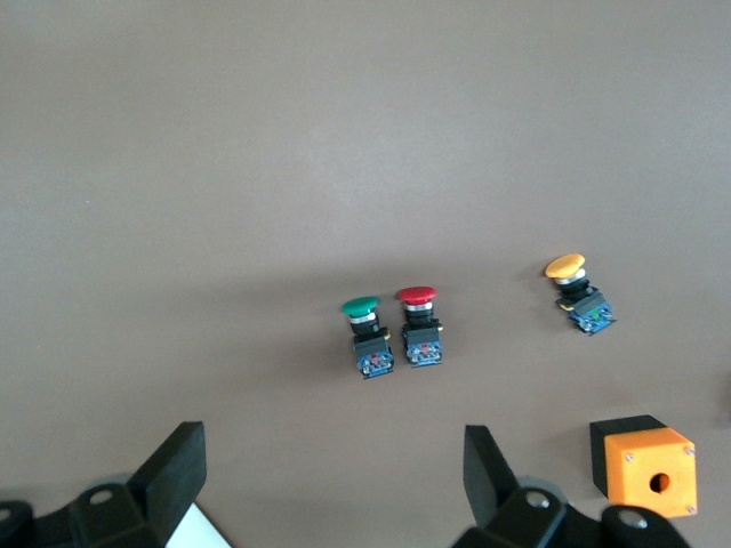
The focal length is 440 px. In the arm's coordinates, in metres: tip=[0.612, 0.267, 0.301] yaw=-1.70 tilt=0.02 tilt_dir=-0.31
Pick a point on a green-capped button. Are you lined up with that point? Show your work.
Green-capped button: at (359, 307)
Spot straight below the gripper: (353, 308)
Error right in the picture ≈ 0.005 m
Error up in the picture ≈ 0.001 m
Picture right, in the arm's axes = (cos(yaw), sin(yaw)) = (cos(-1.70), sin(-1.70)) = (-0.129, -0.992)
Picture up, in the arm's axes = (-sin(yaw), cos(yaw)) = (0.992, -0.129)
Move = error right × picture right + error up × picture up = 0.005 × (-0.129, -0.992) + 0.001 × (0.992, -0.129) = (0.000, -0.005) m
Goal = tip + move = (0.612, 0.267) + (0.000, -0.005) = (0.612, 0.262) m
Length of the move = √(0.000² + (-0.005)²) = 0.005 m
Lined up (within 0.02 m)? 0.005 < 0.02, so yes
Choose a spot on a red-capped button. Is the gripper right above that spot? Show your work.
Red-capped button: at (412, 296)
Spot straight below the gripper: (353, 308)
Error right in the picture ≈ 0.059 m
Error up in the picture ≈ 0.012 m
Picture right, in the arm's axes = (cos(yaw), sin(yaw)) = (cos(-1.70), sin(-1.70)) = (-0.129, -0.992)
Picture up, in the arm's axes = (-sin(yaw), cos(yaw)) = (0.992, -0.129)
Move = error right × picture right + error up × picture up = 0.059 × (-0.129, -0.992) + 0.012 × (0.992, -0.129) = (0.004, -0.060) m
Goal = tip + move = (0.612, 0.267) + (0.004, -0.060) = (0.616, 0.207) m
Length of the move = √(0.004² + (-0.060)²) = 0.060 m
Lined up (within 0.02 m)? 0.060 ≥ 0.02, so no
